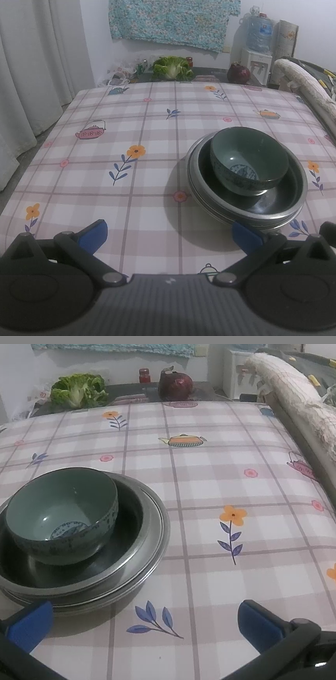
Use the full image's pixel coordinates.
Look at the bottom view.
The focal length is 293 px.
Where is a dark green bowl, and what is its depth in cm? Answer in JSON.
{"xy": [63, 514], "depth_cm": 32.4}
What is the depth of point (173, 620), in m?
0.258
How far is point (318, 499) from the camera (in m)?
0.363
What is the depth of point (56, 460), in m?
0.471
